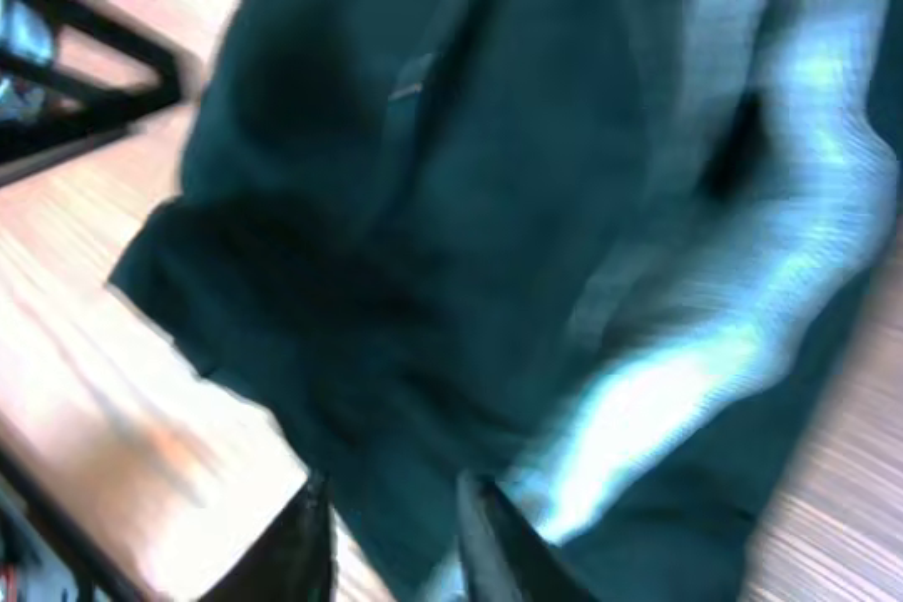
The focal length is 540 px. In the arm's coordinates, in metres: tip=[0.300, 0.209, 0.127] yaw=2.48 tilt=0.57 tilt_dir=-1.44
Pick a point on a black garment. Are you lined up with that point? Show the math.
Black garment: at (402, 214)
Where the gripper would land: (552, 376)
Gap right in the picture: about -0.066 m
Gap up in the picture: about 0.067 m
Picture right, in the arm's axes = (cos(yaw), sin(yaw)) = (cos(2.48), sin(2.48)) = (-0.789, 0.614)
Picture up, in the arm's axes = (-sin(yaw), cos(yaw)) = (-0.614, -0.789)
Move = gap right * picture right + gap up * picture up = -0.066 * (-0.789, 0.614) + 0.067 * (-0.614, -0.789) = (0.011, -0.093) m
Target = tip + move = (0.300, 0.209) + (0.011, -0.093) = (0.311, 0.116) m
Distance to move = sqrt(0.011^2 + (-0.093)^2) = 0.094 m
Lined up (within 0.02 m)? 0.094 >= 0.02, so no
